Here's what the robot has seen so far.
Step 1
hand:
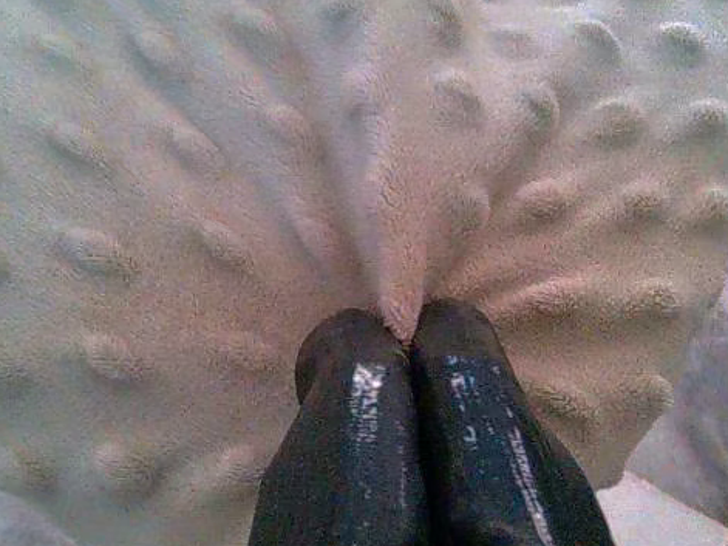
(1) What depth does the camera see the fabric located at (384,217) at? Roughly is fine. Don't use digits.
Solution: ten centimetres
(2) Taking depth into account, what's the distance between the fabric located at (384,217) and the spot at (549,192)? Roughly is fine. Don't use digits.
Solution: four centimetres
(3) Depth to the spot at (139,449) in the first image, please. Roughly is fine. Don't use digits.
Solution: ten centimetres
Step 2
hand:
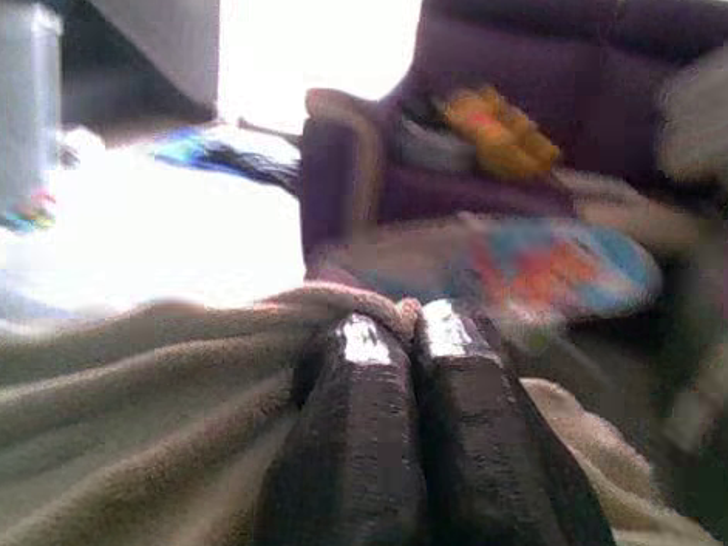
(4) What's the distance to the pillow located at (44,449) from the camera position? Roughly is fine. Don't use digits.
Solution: nine centimetres
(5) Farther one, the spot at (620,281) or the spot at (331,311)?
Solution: the spot at (620,281)
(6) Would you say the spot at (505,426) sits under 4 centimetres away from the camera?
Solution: no
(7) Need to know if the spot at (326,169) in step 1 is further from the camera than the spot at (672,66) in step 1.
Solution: no
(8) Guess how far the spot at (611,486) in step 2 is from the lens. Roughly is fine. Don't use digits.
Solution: nine centimetres
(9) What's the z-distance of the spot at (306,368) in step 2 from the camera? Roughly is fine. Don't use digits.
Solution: nine centimetres
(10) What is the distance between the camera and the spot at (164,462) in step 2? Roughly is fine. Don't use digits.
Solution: nine centimetres
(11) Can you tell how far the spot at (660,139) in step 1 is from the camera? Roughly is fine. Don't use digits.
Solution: thirteen centimetres
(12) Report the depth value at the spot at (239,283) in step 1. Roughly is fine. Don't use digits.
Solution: ten centimetres
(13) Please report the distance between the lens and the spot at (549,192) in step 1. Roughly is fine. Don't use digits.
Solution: twelve centimetres
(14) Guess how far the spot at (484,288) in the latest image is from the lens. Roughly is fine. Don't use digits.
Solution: one hundred thirty-two centimetres
